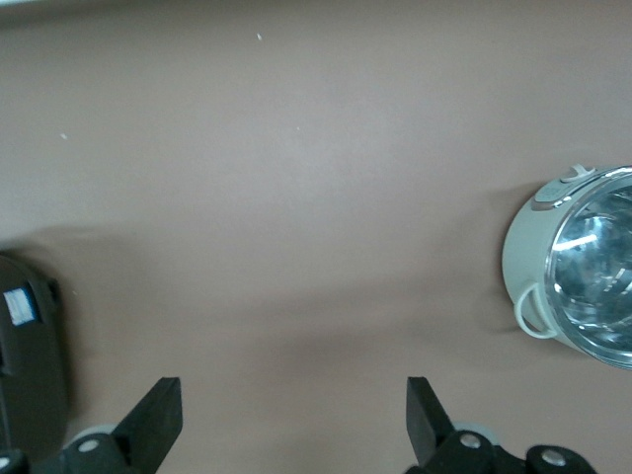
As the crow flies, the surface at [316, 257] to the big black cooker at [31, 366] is 16.5 inches.
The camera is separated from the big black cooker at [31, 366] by 20.2 inches.
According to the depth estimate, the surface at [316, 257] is 23.1 inches from the camera.
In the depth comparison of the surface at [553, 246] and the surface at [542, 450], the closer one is the surface at [542, 450].
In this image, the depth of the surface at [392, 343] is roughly 23.4 inches.
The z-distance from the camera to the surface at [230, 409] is 24.1 inches.
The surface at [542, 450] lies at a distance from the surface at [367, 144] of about 20.1 inches.
